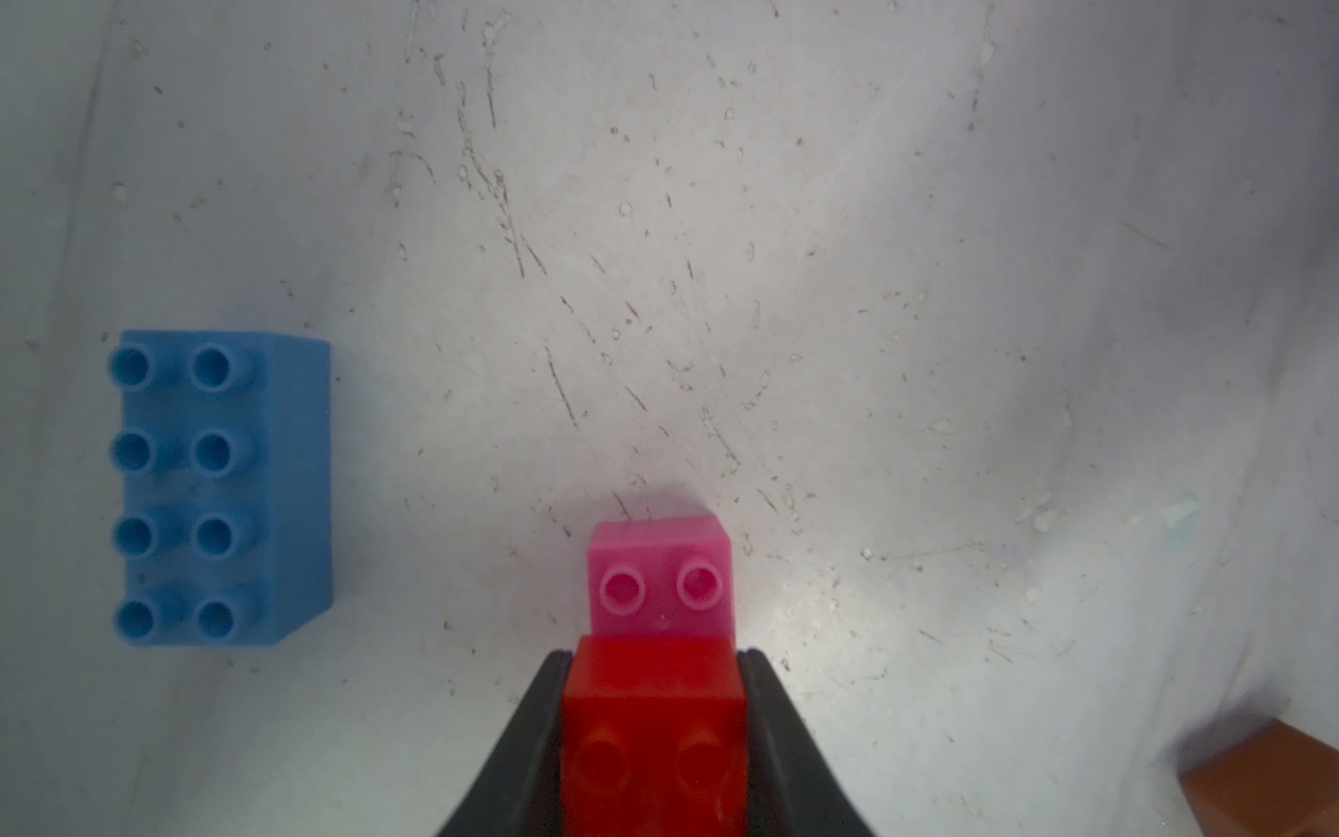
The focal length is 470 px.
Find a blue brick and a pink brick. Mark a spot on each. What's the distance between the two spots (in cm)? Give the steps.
Blue brick: pixel (220, 446), depth ≈ 9.7 cm
Pink brick: pixel (657, 565), depth ≈ 10.0 cm
Difference in the image plane ≈ 9.4 cm
Depth difference = 10.0 - 9.7 = 0.3 cm
Total distance = √(difference in the image plane² + depth difference²) = √(9.4² + 0.3²) = 9.4 cm
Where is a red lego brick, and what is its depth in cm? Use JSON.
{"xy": [653, 695], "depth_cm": 8.1}
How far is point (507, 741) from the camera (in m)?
0.07
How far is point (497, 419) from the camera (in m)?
0.12
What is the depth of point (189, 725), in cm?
11.9
